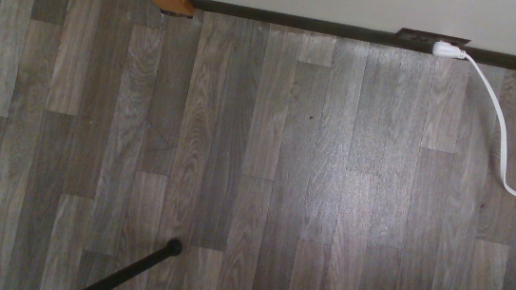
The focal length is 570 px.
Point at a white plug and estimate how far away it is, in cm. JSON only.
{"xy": [443, 49], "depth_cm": 105.4}
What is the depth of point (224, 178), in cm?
112.7
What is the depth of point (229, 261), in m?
1.118
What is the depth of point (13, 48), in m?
1.154
